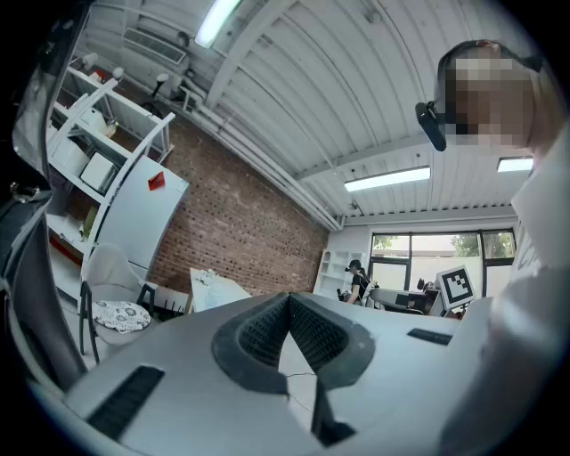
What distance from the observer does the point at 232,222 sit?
77.01 inches

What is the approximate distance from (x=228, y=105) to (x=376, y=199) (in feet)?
10.48

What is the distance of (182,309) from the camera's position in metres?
1.29

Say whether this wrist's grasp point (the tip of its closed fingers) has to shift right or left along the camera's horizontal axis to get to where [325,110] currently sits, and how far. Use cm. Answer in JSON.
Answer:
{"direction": "right", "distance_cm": 46.3}

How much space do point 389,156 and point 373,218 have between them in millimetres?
1969

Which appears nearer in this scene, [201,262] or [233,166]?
[201,262]

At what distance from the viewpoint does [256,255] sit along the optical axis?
7.218 ft

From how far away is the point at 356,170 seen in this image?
2055mm

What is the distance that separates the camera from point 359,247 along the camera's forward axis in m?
3.07

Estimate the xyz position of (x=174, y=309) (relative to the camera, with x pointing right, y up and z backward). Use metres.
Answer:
(-1.433, -1.066, -1.224)

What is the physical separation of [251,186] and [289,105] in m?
1.36

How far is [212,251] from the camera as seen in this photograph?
5.651 feet

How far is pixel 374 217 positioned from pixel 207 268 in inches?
143.00

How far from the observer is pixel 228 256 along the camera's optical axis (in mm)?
1880

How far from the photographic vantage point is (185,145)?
4.780ft

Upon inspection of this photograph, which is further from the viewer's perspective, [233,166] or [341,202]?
[341,202]

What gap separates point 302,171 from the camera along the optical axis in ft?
8.22

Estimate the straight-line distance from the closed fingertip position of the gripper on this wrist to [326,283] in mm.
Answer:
3363

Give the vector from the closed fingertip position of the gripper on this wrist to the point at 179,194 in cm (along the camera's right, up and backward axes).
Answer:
(-97.9, 32.8, -88.8)

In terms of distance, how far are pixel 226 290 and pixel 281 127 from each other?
7.278 ft

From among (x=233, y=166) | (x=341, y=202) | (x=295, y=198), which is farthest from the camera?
(x=341, y=202)

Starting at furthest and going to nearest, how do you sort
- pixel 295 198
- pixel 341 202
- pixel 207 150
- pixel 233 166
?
pixel 341 202, pixel 295 198, pixel 233 166, pixel 207 150

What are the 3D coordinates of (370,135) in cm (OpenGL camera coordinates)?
(109.3, 119.2, -143.0)

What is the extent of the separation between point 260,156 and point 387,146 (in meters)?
1.78

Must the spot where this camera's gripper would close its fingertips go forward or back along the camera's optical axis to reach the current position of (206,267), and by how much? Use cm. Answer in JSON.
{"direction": "forward", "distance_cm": 153.2}

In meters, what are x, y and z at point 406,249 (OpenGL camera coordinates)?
(2.743, -0.572, -2.489)

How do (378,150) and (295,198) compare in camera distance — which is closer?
(378,150)
